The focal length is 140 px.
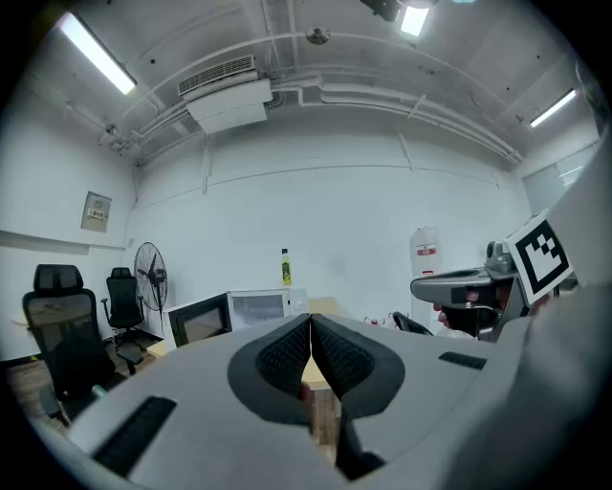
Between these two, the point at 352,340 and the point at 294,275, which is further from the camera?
the point at 294,275

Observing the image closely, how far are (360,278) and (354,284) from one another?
88mm

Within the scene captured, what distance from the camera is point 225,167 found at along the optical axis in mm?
1551

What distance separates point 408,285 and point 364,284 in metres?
0.518

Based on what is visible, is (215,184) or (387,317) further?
(215,184)

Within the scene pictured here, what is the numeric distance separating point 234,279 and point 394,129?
9.445 ft

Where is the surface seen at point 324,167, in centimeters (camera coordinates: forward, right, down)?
(151.0, 19.8, -85.9)

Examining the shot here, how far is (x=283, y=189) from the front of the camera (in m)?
1.488

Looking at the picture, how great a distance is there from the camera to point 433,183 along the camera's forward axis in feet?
4.801

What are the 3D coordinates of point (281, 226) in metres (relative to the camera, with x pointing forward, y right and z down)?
(1.441, -0.258, -0.180)

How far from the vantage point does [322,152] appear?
60.55 inches

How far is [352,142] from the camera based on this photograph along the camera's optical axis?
1.553 metres

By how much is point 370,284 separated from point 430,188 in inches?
58.63

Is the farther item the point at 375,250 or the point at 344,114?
the point at 344,114

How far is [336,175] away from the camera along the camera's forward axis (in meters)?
1.495

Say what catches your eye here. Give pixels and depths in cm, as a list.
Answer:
- microwave (243, 311): 85.3 cm

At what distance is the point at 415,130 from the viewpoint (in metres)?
1.570

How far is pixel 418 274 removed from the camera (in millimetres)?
1256
